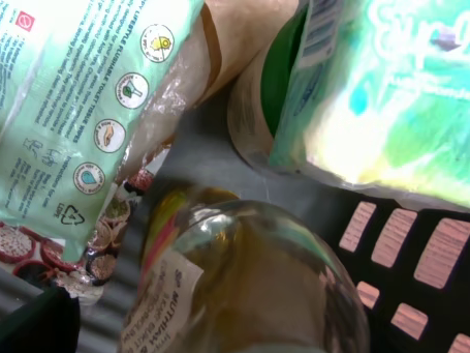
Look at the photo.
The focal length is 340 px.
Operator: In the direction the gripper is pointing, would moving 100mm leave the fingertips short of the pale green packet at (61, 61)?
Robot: No.
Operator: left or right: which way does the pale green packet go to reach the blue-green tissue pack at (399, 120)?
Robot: Right.
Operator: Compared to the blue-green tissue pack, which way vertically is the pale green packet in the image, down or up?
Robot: Up.
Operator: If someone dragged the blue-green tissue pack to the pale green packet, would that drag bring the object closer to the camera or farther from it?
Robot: Farther.
